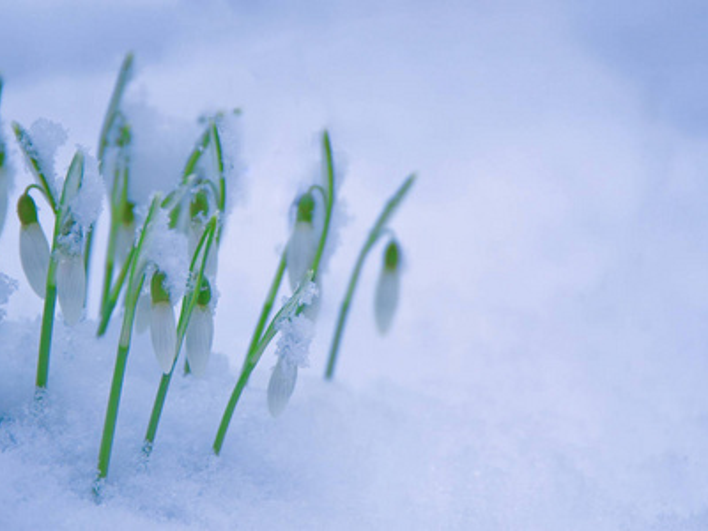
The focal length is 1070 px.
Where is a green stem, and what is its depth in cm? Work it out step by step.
Position in the image: (123, 349)
Edge pixels: (94, 494), (154, 197)
Size in pixels = sqrt((154 - 94)^2 + (494 - 197)^2) = 303 px
Physical size ≈ 6.6 cm
Depth = focal length * physical size / size in pixels = 1070 * 6.6 / 303 = 23.3 cm
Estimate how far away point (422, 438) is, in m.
0.293
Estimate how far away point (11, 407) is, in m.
0.268
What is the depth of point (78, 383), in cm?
27.3
